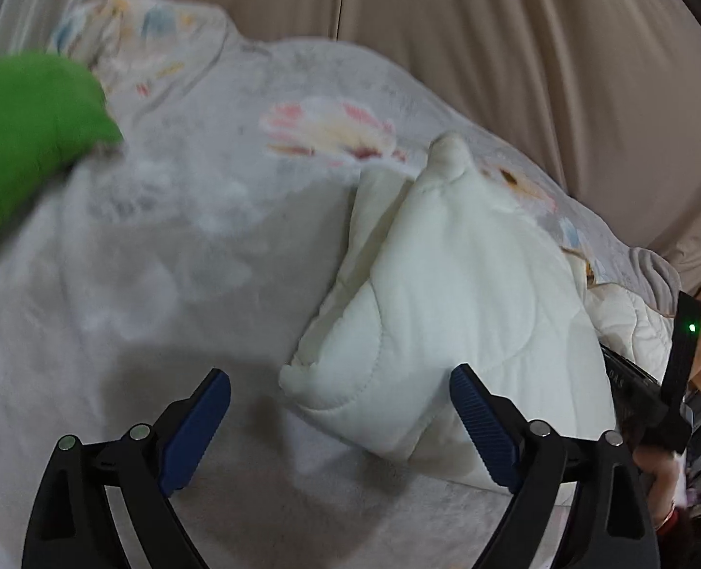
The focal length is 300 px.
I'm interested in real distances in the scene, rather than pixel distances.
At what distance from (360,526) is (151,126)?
0.39m

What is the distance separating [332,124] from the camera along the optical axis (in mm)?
347

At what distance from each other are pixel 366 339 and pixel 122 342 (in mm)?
124

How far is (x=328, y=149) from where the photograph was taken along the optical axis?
1.040 feet

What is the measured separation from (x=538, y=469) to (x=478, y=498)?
0.428 ft

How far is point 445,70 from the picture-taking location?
44.4 cm

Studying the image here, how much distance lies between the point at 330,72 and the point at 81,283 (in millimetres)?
460

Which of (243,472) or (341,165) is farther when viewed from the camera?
(341,165)

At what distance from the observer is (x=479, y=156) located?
1.453ft

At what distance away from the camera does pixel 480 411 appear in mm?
87

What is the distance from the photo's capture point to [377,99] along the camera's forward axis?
1.369ft

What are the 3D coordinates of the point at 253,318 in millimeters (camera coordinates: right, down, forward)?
(-54, 19, 162)

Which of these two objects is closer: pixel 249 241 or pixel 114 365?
pixel 114 365

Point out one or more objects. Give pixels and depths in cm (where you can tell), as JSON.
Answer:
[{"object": "cream quilted garment", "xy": [460, 309], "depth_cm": 13.2}, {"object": "green cushion", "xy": [15, 135]}, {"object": "grey flowered blanket", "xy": [169, 241], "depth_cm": 17.1}]

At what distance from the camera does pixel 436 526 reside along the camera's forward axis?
123 mm

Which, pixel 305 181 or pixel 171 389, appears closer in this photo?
pixel 171 389

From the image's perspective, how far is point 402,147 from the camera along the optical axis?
0.38 m

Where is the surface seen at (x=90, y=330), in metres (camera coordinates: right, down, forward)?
(-0.138, 0.024, 0.113)
